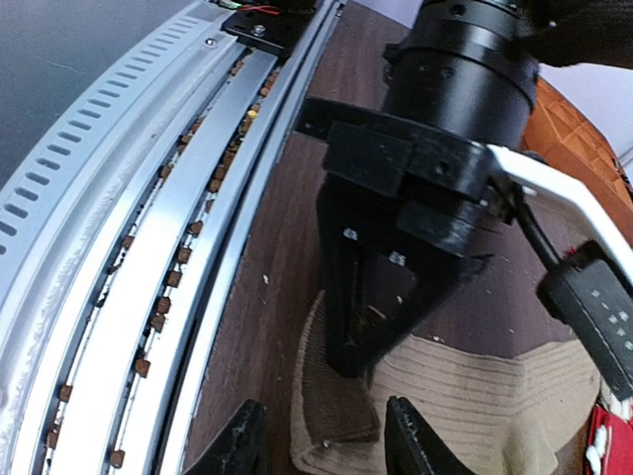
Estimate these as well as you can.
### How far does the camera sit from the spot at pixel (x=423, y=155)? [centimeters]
It's roughly 7.9 cm from the lens.

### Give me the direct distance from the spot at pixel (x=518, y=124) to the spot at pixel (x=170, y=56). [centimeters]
Roughly 23.8 cm.

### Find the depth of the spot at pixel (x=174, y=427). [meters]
0.117 m.

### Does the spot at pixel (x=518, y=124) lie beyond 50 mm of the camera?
yes

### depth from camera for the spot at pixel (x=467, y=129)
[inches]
Around 3.8 in.

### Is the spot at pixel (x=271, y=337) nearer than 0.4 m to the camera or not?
yes

